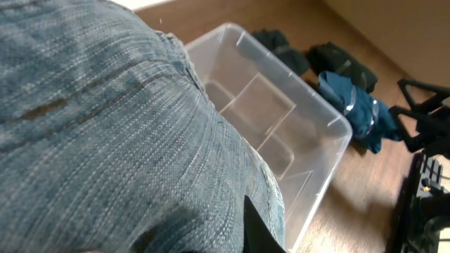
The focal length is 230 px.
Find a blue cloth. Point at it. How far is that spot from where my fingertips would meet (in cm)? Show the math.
Where the fingertips would meet: pixel (224, 208), depth ≈ 9.5 cm
Blue cloth: pixel (336, 86), depth ≈ 52.0 cm
Ahead = object depth - fingertip depth = 52.0 - 9.5 = 42.5 cm
Right of the fingertips ≈ 25.2 cm
Down from the fingertips ≈ -12.7 cm
Distance = √(ahead² + right² + down²) = √(42.5² + 25.2² + (-12.7)²) = 51.0 cm
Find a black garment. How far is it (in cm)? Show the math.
Position in the image: (271, 38)
Edge pixels: (262, 30), (307, 69)
Apparent size = √((307 - 262)² + (69 - 30)²) = 60 px
True size ≈ 15.7 cm
Distance = focal length × true size / apparent size = 230 × 15.7 / 60 = 60.2 cm
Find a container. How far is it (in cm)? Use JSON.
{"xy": [290, 124], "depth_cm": 46.6}
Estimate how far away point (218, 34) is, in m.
0.38
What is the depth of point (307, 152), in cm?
48.4
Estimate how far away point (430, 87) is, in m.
0.40
